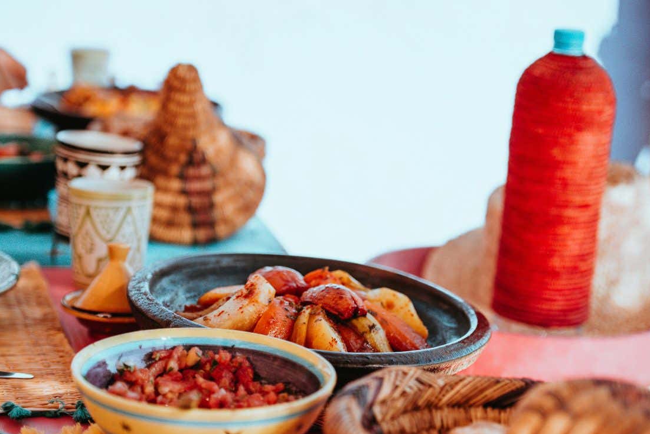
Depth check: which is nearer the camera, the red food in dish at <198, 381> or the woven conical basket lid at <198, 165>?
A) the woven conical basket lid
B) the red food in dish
B
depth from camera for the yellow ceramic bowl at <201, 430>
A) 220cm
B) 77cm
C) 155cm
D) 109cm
B
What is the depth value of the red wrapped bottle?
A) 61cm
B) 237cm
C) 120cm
C
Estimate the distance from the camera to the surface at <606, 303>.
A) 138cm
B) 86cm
A
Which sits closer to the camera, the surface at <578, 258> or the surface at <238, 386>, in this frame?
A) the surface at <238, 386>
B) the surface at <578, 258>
A
